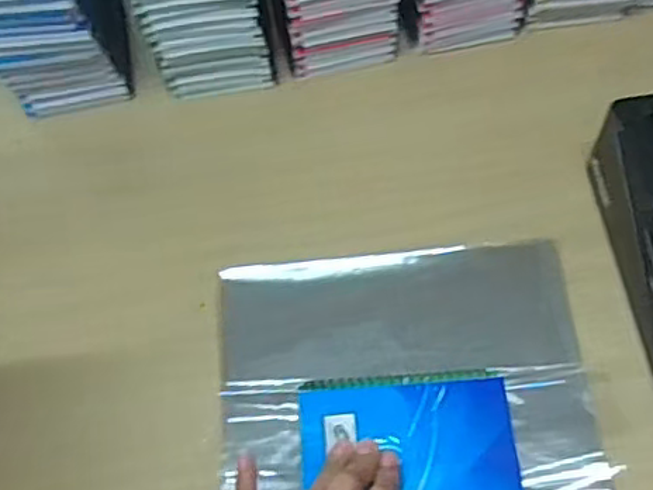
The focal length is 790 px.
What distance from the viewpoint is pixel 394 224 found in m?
0.895

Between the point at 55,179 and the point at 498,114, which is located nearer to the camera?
the point at 55,179

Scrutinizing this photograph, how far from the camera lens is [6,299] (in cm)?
66.8

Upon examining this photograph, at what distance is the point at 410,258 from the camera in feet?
2.032

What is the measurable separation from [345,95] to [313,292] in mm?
328

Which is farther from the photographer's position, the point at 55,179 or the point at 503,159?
the point at 503,159

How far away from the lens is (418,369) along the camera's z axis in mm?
593

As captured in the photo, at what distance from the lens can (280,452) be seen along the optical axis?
1.861 feet

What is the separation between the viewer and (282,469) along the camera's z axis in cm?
56.7

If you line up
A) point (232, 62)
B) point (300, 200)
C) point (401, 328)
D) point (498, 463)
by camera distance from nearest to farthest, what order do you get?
point (498, 463), point (401, 328), point (232, 62), point (300, 200)

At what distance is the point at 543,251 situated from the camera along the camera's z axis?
1.943 feet

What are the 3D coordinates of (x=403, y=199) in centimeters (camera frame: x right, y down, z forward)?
(8.7, -5.2, 89.1)

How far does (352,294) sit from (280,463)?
130 mm

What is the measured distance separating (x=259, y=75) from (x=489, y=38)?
0.214m

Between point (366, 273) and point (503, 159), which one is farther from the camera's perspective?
point (503, 159)

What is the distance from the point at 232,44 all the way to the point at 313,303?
0.734ft

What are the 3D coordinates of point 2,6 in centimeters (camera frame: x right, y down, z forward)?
(-23.8, -17.5, 57.3)

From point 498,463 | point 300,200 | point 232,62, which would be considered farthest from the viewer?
point 300,200

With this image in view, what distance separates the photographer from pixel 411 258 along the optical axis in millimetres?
619

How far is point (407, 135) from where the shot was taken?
87.8cm

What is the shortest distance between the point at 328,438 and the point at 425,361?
4.73 inches

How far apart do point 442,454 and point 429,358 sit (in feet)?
0.363

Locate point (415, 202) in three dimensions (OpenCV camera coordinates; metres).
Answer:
(0.102, -0.049, 0.895)
